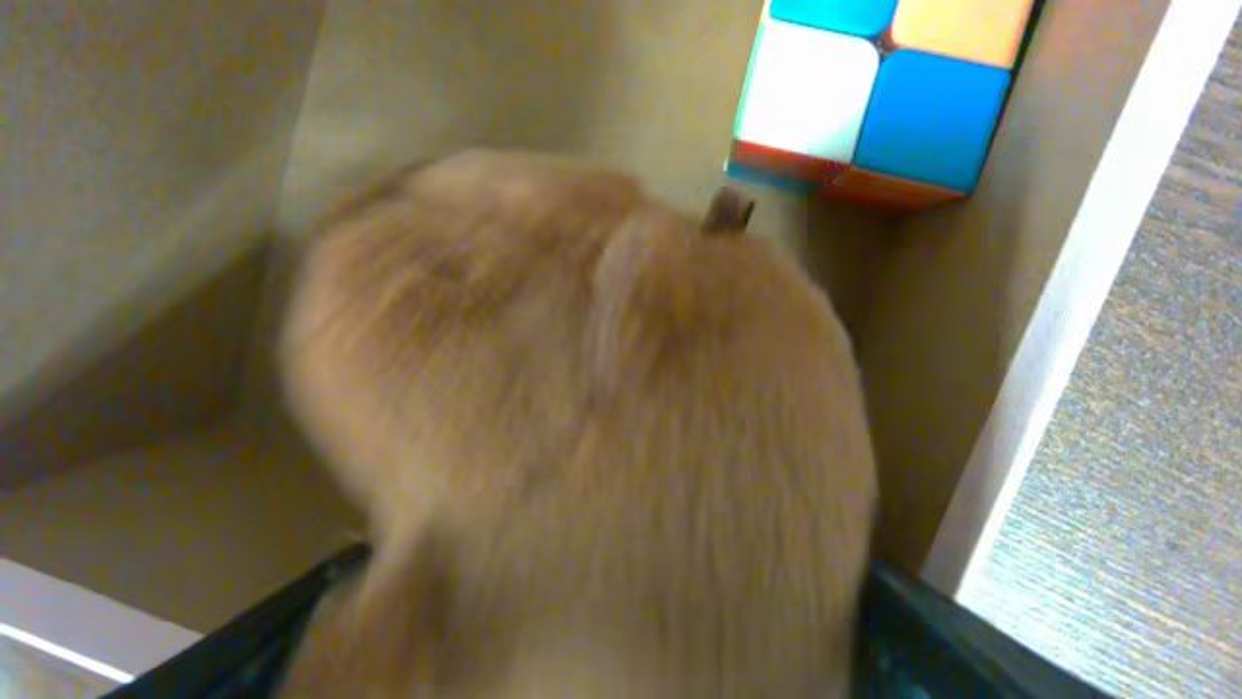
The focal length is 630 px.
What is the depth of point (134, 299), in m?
0.158
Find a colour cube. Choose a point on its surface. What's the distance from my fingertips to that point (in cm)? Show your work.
Where the fingertips would meet: at (614, 578), depth ~ 9.5 cm
Colour cube: at (878, 76), depth ~ 12.6 cm
Forward = object depth - fingertip depth = 12.6 - 9.5 = 3.1 cm
Right of the fingertips ~ 5.3 cm
Down from the fingertips ~ -8.9 cm
Straight-line distance = sqrt(forward**2 + right**2 + down**2) = sqrt(3.1**2 + 5.3**2 + (-8.9)**2) = 10.8 cm
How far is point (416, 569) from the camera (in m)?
0.070
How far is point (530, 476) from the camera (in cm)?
7.3
